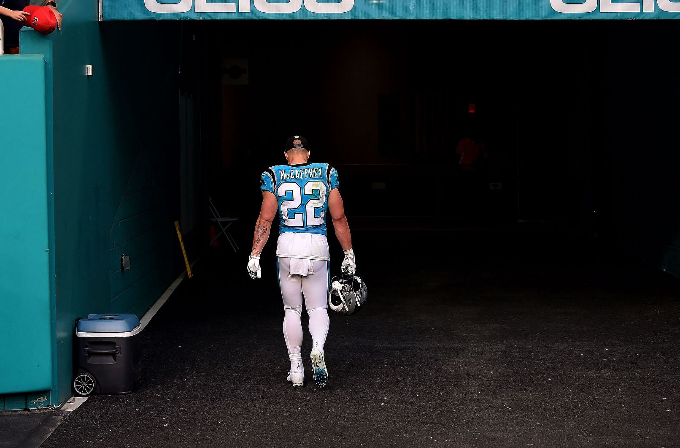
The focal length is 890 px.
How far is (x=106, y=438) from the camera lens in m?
5.45

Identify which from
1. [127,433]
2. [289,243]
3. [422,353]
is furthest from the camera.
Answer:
[422,353]

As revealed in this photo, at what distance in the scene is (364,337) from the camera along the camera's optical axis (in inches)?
331

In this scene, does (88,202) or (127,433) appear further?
(88,202)

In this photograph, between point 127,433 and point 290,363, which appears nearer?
point 127,433

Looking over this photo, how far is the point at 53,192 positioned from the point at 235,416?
1.94m

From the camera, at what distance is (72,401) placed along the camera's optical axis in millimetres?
6247

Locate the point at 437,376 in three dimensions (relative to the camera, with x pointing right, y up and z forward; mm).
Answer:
(760, -1192, 6957)

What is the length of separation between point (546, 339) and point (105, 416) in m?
4.17

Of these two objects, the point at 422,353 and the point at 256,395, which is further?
the point at 422,353

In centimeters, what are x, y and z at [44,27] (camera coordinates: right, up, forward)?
(-196, 130, 591)

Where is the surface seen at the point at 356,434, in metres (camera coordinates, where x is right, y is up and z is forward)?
(0.10, -1.31, 5.51)

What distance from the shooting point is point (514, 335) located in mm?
8408

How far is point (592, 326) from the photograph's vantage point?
8757mm

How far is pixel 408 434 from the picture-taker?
18.1 feet

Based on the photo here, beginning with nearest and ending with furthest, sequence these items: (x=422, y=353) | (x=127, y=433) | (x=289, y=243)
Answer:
(x=127, y=433) < (x=289, y=243) < (x=422, y=353)

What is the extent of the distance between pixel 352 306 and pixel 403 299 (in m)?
3.66

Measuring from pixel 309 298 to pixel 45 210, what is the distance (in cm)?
200

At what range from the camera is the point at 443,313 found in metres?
9.58

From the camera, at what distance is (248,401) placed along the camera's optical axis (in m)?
6.24

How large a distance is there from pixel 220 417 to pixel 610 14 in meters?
4.56

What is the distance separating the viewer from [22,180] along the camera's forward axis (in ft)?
19.2

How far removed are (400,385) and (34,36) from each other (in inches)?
141
